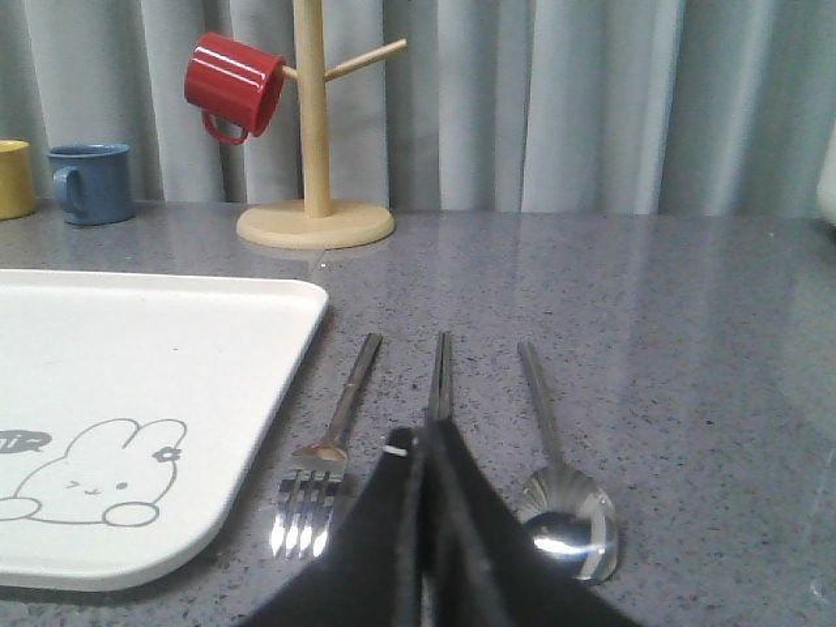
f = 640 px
If the tray at x=131, y=341 were pushed to the left in the image, would it end up nearer the photo's centre? Answer: no
Suppose the image is rotated 180 degrees. Which of the chopsticks at x=443, y=374 or the spoon at x=561, y=503 would end up nearer the top edge? Answer: the spoon
